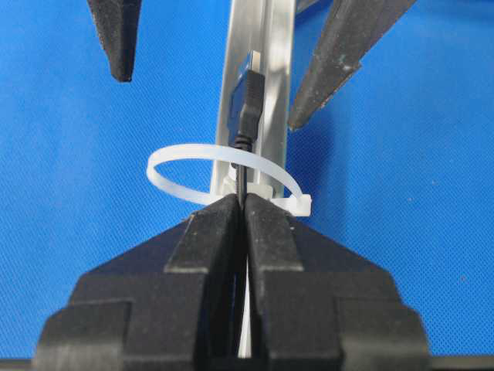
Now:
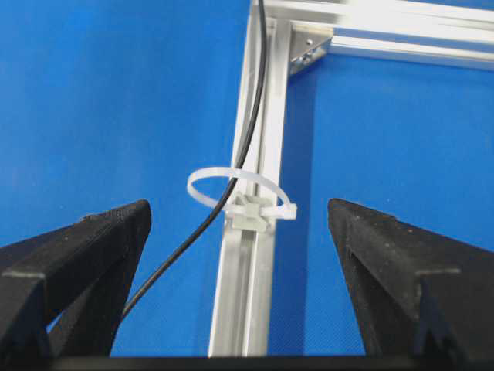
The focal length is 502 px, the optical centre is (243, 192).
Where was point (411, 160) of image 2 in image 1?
[462, 126]
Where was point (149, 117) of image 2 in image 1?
[106, 70]
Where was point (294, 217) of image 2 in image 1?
[308, 213]
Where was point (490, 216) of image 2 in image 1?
out of view
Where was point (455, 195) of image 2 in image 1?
out of view
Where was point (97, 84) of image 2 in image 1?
[36, 27]
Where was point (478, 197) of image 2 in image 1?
out of view
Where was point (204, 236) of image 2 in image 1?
hidden
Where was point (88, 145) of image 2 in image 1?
[22, 110]
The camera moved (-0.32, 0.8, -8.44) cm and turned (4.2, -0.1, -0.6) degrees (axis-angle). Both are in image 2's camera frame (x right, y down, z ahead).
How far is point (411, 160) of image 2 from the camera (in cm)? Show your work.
Same point in image 1: (462, 126)
Lens distortion: small
Without the rotation = (462, 126) rotated by (-4.2, 0.1, 0.6) degrees = (462, 165)
Shift in x = 462 - 411 = 51 px
Pixels from centre = 462 - 243 = 219 px
Depth = (focal length * move right - pixels from centre * move ahead) / shift = (502 * (-0.32) - 219 * (-8.44)) / 51 = (-160.64 - (-1848.36)) / 51 = 1687.72 / 51 = 33.1 cm
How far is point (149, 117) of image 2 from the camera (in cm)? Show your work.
Same point in image 1: (106, 70)
Lens distortion: small
Without the rotation = (106, 70) rotated by (-4.2, 0.1, 0.6) degrees = (110, 107)
Shift in x = 110 - 149 = -39 px
Pixels from centre = 110 - 243 = -133 px
Depth = (focal length * move right - pixels from centre * move ahead) / shift = (502 * (-0.32) - (-133) * (-8.44)) / (-39) = (-160.64 - 1122.52) / (-39) = -1283.16 / (-39) = 32.9 cm
